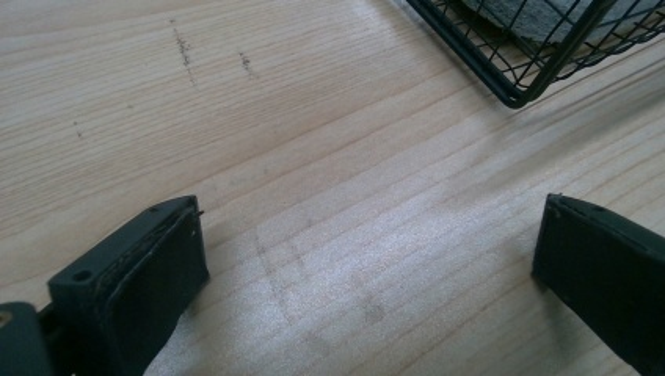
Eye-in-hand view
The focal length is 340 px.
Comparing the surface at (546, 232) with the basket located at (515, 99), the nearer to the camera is the surface at (546, 232).
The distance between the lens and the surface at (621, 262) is 6.3 cm.
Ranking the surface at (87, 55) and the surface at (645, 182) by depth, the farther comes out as the surface at (87, 55).
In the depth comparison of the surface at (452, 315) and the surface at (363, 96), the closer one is the surface at (452, 315).
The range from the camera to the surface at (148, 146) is 11.5 cm.
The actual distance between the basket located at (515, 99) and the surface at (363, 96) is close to 5.1 cm.
